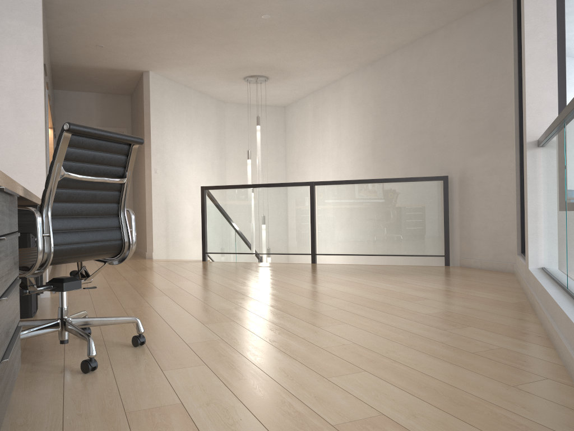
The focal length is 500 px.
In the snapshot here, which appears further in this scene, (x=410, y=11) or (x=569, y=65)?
(x=410, y=11)

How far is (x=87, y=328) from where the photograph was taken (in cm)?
256

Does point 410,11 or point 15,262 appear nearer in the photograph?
point 15,262

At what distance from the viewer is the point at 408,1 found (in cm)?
494

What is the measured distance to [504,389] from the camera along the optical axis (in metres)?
1.71

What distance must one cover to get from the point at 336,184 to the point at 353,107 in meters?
1.95

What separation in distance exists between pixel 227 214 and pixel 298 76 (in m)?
2.54

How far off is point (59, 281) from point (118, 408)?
80 centimetres

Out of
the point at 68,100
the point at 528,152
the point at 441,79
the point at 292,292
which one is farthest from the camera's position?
the point at 68,100

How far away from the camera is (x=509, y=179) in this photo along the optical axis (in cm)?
484

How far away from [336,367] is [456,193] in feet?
13.0

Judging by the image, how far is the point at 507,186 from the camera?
15.9ft

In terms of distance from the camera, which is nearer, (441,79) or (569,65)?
(569,65)

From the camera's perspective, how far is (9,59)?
3805mm

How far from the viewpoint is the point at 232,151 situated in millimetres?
9308

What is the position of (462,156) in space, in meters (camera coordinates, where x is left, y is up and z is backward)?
(-1.91, 0.64, -5.40)

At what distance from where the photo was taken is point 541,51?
11.3ft

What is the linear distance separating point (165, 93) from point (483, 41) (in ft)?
14.9

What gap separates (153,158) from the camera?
7201 mm

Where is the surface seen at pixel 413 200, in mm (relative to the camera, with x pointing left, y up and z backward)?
(-1445, 175, -5656)

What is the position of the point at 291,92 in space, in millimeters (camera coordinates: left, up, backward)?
(-73, 2119, -8601)

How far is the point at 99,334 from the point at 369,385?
5.05 ft

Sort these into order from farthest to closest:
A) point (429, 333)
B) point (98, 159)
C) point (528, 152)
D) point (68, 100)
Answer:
1. point (68, 100)
2. point (528, 152)
3. point (429, 333)
4. point (98, 159)
